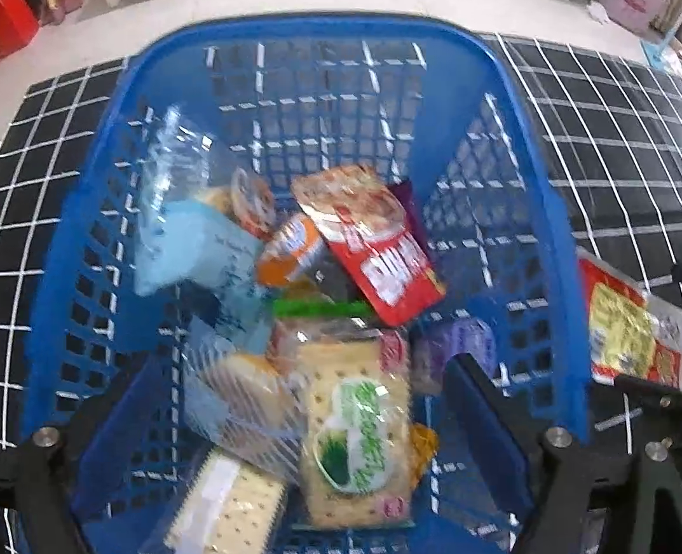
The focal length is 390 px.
(1) Checking: how far is point (211, 67) from my camera right now (inches)?
Solution: 6.6
(2) Range to point (382, 198) (inches)?
Solution: 8.4
(3) Point (470, 321) or point (259, 328), which one's closer?
Solution: point (470, 321)
(4) How far from the camera would you say point (297, 530) is (inches)?
Solution: 7.2
